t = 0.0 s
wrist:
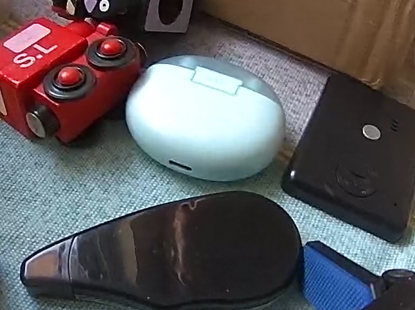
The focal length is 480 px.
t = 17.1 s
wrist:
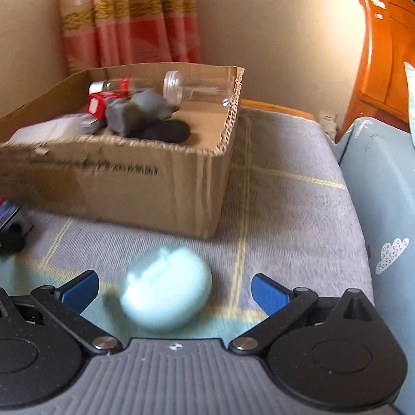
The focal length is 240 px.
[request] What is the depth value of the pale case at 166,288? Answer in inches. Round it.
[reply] approx. 5 inches
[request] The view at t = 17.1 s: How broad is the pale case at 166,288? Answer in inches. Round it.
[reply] approx. 2 inches
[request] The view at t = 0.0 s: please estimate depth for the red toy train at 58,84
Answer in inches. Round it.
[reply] approx. 6 inches
